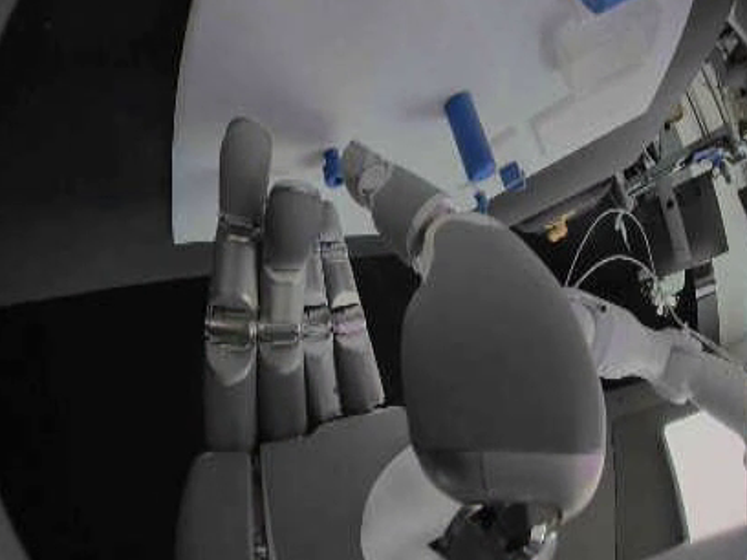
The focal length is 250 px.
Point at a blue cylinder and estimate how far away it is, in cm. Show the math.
Location: (460, 108)
Edge pixels: (456, 93), (484, 178)
Size in pixels = √((484 - 456)² + (178 - 93)²) = 89 px
Physical size ≈ 4.1 cm
Depth = focal length · physical size / size in pixels = 250 · 4.1 / 89 = 11.5 cm
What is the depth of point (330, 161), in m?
0.13
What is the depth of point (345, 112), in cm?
11.2
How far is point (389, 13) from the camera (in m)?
0.07
